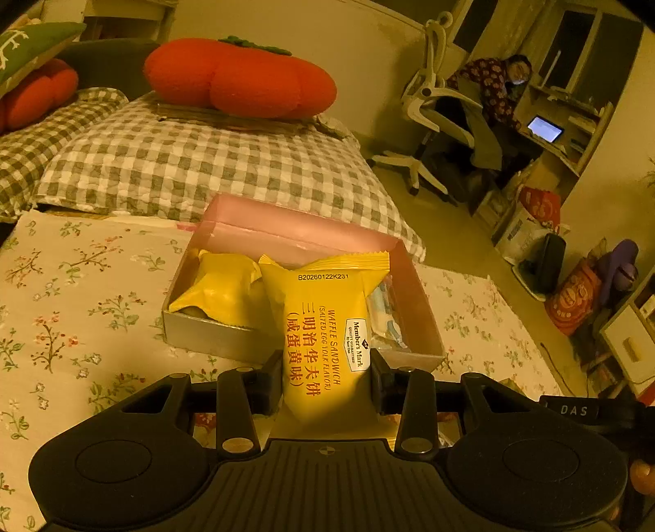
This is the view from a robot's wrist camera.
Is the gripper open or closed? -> It is partly open, with its jaws apart on either side of a packet.
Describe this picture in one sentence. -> A black gripper is at a yellow snack packet by a pink box on a floral cloth, with a checked bed and a person at a desk in the background.
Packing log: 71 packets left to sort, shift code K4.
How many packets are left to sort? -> 71 packets
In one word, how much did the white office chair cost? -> Unknown
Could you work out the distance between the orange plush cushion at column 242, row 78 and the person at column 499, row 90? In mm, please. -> ~1739 millimeters
